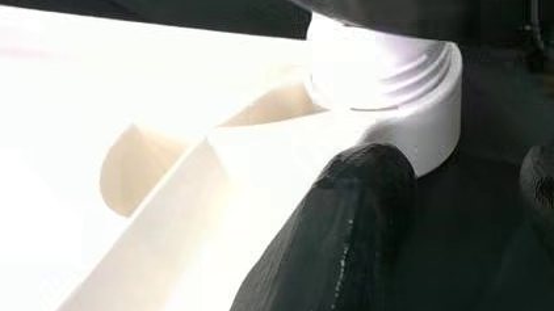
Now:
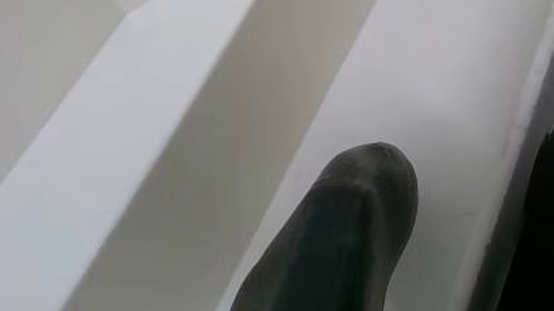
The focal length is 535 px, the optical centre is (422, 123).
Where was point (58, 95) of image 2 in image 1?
out of view
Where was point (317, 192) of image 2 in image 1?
on the gripper
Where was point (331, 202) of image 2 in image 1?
on the gripper
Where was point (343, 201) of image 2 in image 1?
on the gripper
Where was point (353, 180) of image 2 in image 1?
on the gripper
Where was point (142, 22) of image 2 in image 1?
out of view
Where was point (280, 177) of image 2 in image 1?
out of view
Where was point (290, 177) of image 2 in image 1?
out of view
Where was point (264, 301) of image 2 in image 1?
on the gripper
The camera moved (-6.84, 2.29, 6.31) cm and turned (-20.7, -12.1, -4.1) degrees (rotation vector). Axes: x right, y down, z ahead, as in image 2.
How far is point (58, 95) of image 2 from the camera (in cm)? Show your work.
In image 1: out of view, so can't triangulate
Depth ≈ 20.3 cm
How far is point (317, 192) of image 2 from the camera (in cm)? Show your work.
In image 1: it moves with the camera, so can't triangulate
Depth ≈ 7.5 cm
